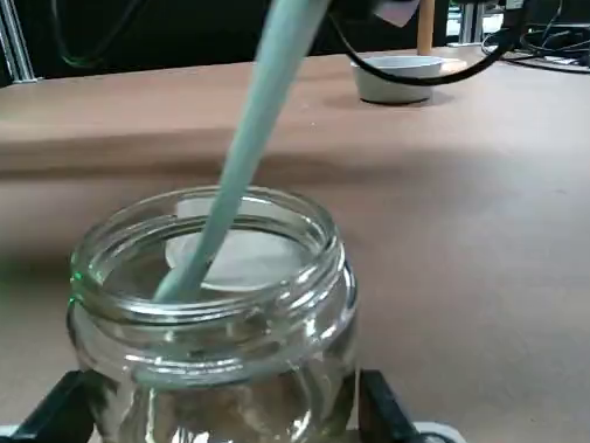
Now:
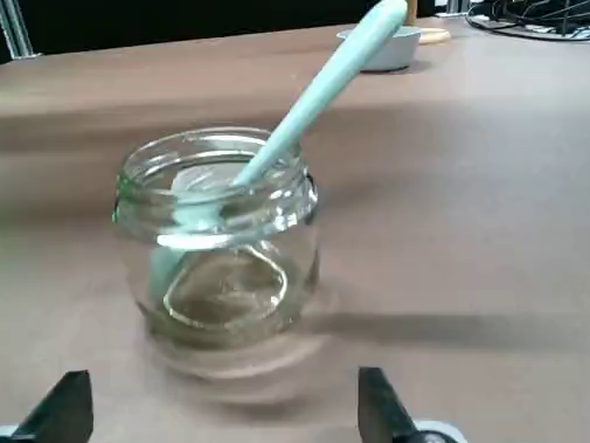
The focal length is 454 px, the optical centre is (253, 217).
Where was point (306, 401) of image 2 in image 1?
out of view
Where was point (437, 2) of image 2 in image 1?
[449, 32]
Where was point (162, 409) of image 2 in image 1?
out of view
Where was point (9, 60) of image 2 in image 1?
[8, 83]
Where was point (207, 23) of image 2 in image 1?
[213, 49]
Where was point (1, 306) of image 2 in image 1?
out of view
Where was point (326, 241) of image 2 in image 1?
[357, 326]
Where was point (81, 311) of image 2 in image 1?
hidden
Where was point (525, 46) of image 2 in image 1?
[551, 79]
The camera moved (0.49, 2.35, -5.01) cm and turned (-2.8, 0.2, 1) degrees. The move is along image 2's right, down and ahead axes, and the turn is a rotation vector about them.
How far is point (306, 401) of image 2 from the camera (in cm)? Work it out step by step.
Match in image 1: out of view, so can't triangulate
Estimated depth ≈ 15.6 cm
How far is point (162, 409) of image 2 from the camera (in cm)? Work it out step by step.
Match in image 1: out of view, so can't triangulate
Estimated depth ≈ 15.9 cm
